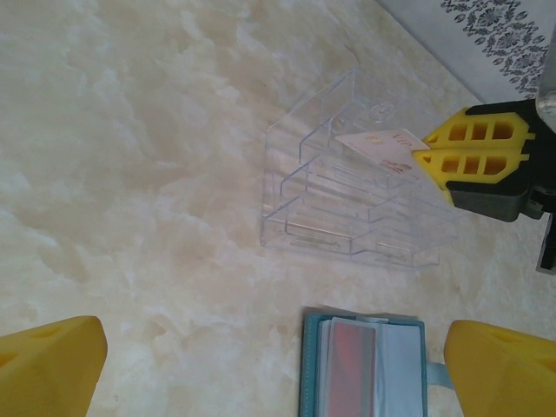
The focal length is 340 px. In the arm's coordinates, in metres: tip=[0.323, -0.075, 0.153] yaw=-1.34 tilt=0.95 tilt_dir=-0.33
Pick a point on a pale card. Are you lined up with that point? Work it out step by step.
Pale card: pixel (382, 145)
Spot straight below the gripper: (132, 324)
Error right in the picture: about 0.113 m
Error up in the picture: about 0.110 m
Picture right, in the arm's axes = (cos(yaw), sin(yaw)) = (cos(-1.34), sin(-1.34)) = (0.229, -0.973)
Picture up, in the arm's axes = (-sin(yaw), cos(yaw)) = (0.973, 0.229)
Move = error right * picture right + error up * picture up = 0.113 * (0.229, -0.973) + 0.110 * (0.973, 0.229) = (0.133, -0.085) m
Goal = tip + move = (0.323, -0.075) + (0.133, -0.085) = (0.456, -0.160) m
Distance to move = sqrt(0.133^2 + (-0.085)^2) = 0.158 m
Lined up (within 0.02 m)? 0.158 >= 0.02, so no
